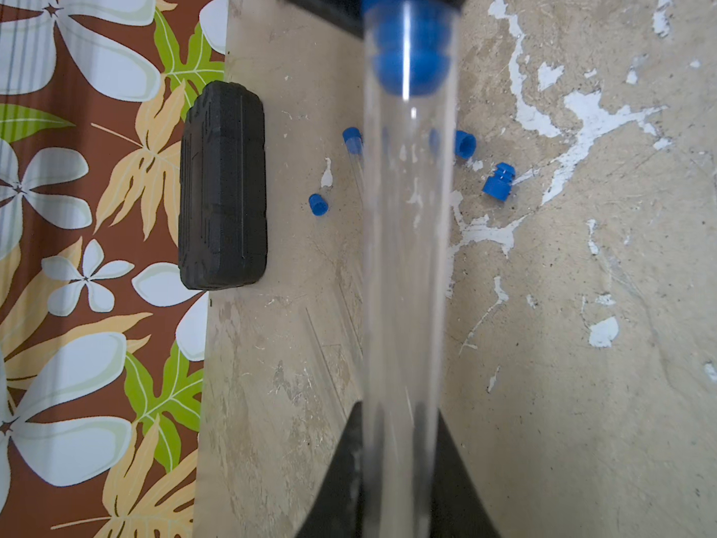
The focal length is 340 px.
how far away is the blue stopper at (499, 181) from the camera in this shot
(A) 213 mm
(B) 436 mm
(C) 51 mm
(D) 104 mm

A

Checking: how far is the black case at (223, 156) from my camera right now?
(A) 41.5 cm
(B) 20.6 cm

A

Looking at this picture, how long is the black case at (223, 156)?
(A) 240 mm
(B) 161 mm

A

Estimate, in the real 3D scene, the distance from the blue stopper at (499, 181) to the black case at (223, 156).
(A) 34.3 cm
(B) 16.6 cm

A

